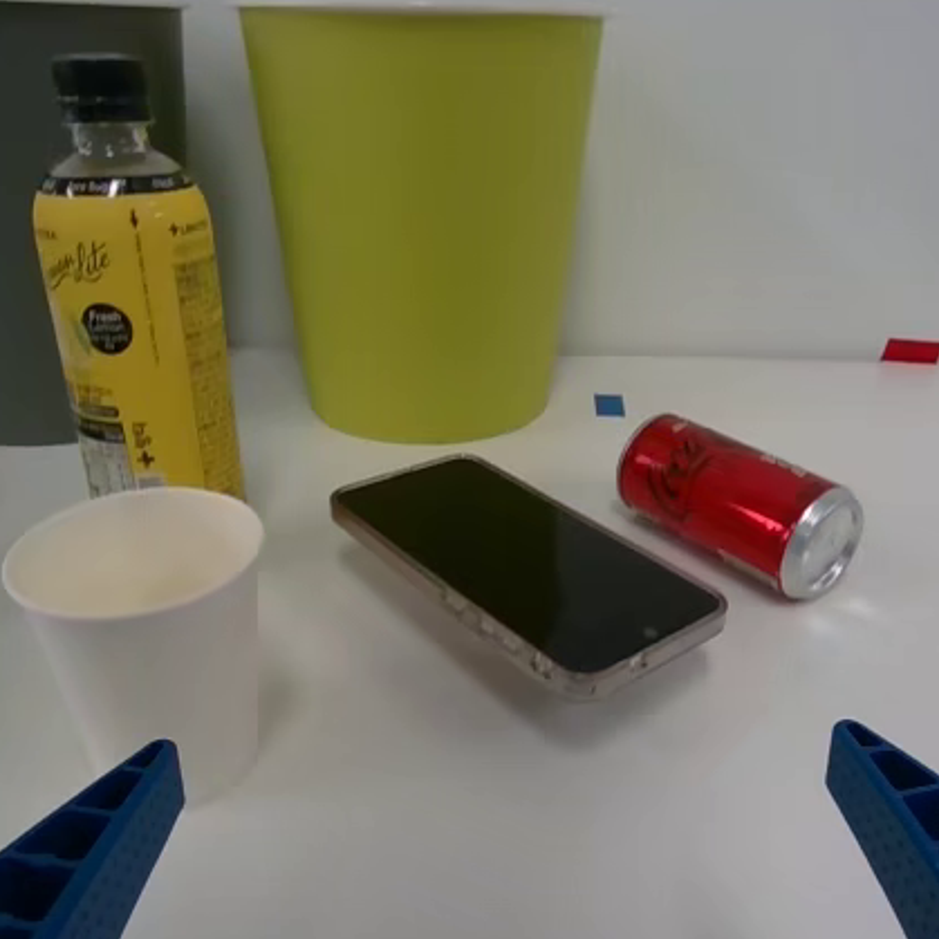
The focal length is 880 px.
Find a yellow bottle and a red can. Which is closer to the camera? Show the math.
Yellow bottle: pixel (135, 314), depth ≈ 32.4 cm
Red can: pixel (740, 500), depth ≈ 38.0 cm
Depths: 32.4 < 38.0
Answer: yellow bottle
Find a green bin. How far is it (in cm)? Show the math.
Location: (420, 214)
Edge pixels: (402, 445), (420, 8)
Apparent size = sqrt((420 - 402)^2 + (445 - 8)^2) = 437 px
Physical size ≈ 22.9 cm
Distance = focal length * physical size / apparent size = 880 * 22.9 / 437 = 46.1 cm
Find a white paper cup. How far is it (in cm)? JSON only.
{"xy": [140, 633], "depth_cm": 23.1}
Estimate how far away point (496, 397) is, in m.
0.524
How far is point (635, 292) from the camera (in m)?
0.654
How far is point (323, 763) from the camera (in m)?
0.295
